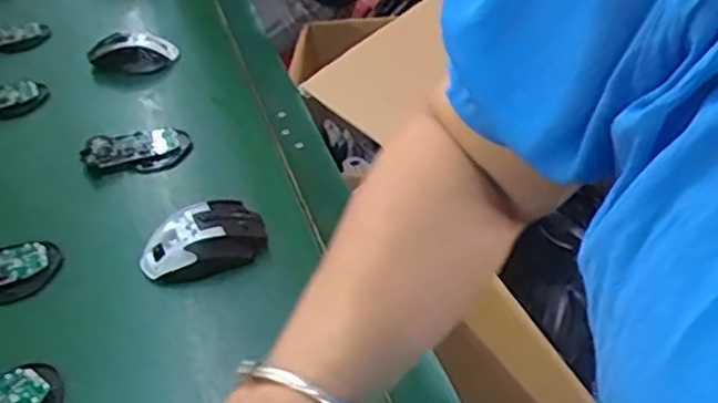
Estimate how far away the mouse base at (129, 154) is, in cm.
83.2
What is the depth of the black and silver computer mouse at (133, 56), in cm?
101.5
